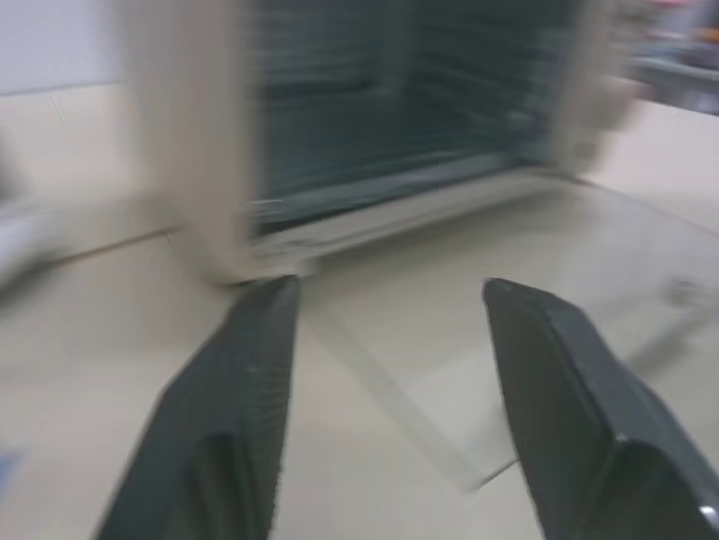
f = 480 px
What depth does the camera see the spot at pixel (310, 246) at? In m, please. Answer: That's 0.240 metres.
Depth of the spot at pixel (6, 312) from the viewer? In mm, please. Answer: The spot at pixel (6, 312) sits about 231 millimetres away.
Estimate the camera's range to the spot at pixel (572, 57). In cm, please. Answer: Maybe 30.7 centimetres.
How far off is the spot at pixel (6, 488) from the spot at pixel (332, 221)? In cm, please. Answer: Looks like 16.6 centimetres.
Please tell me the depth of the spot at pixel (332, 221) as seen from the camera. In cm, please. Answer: I'd say 24.4 centimetres.
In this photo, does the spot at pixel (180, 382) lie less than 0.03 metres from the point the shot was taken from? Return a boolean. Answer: false
